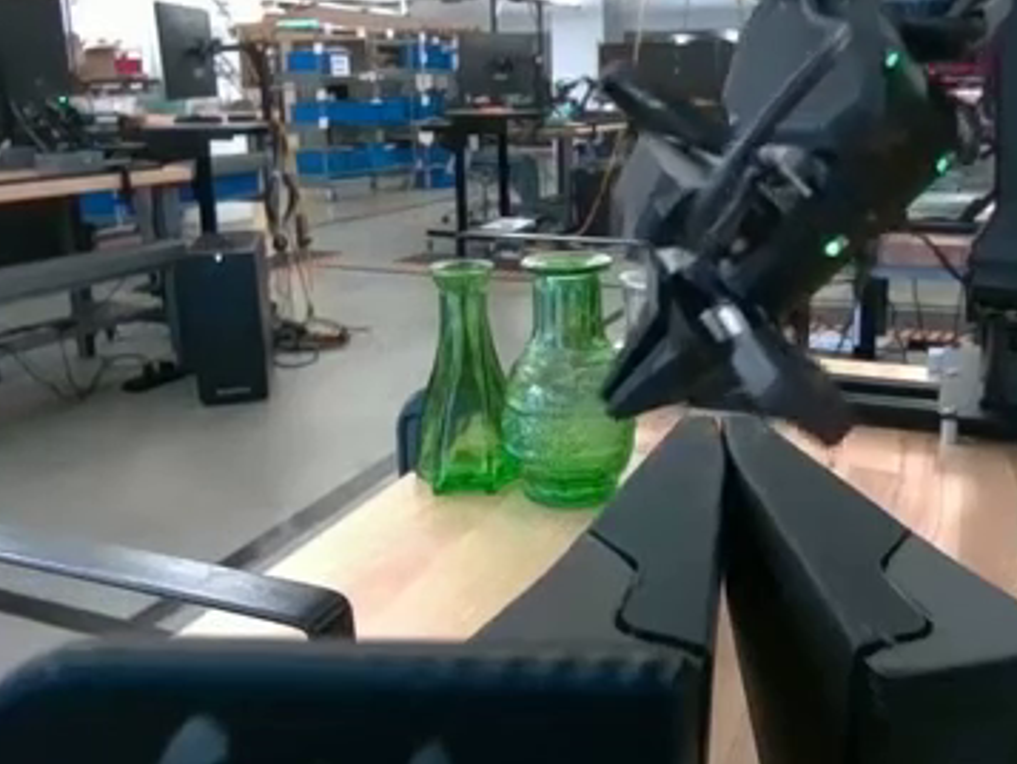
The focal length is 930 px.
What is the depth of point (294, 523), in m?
2.518
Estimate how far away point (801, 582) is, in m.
0.072
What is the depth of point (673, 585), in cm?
6.5
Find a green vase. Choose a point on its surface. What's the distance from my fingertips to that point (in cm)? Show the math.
Where the fingertips would meet: at (730, 461), depth ~ 11.0 cm
Green vase: at (565, 437), depth ~ 50.2 cm
Forward = object depth - fingertip depth = 50.2 - 11.0 = 39.2 cm
Right of the fingertips ~ -5.3 cm
Down from the fingertips ~ 5.5 cm
Total distance = sqrt(forward**2 + right**2 + down**2) = sqrt(39.2**2 + (-5.3)**2 + 5.5**2) = 39.9 cm
